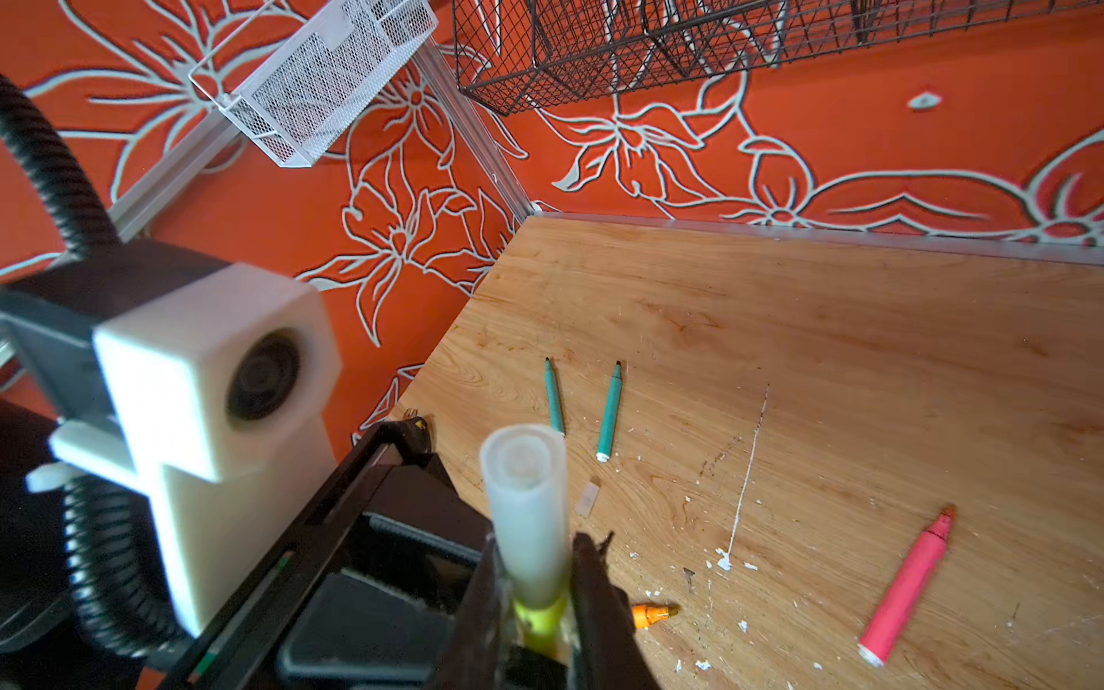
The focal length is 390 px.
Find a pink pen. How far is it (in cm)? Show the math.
Pixel: (899, 602)
Edge pixels: (868, 661), (952, 504)
Span in pixels = sqrt((952 - 868)^2 + (661 - 504)^2) = 178 px
Real span: about 12.7 cm
Depth = focal length * real span / span in pixels = 390 * 12.7 / 178 = 27.8 cm
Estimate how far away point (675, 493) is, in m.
0.397
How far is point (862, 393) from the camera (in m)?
0.364
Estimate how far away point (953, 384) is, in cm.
33.4
